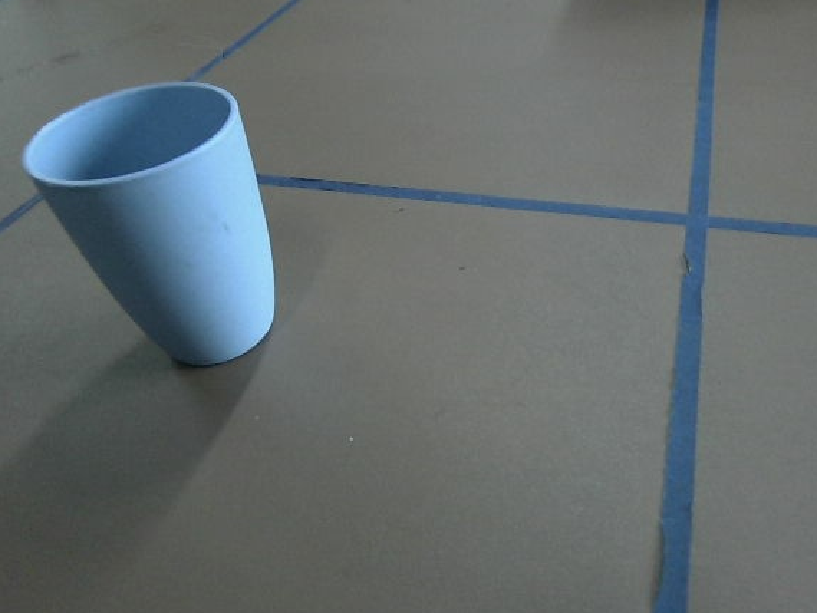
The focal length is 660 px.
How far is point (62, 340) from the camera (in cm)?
32.4
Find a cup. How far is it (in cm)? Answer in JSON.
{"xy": [112, 194], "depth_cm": 22.4}
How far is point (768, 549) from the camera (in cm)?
21.5
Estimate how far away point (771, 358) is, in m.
0.273
